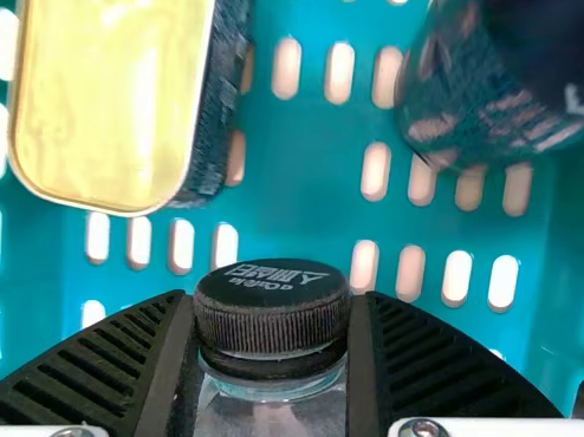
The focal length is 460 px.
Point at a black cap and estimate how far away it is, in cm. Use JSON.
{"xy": [273, 307], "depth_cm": 10.6}
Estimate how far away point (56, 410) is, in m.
0.082
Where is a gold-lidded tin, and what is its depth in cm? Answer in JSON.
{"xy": [112, 86], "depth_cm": 13.1}
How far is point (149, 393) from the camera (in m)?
0.086
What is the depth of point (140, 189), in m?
0.133
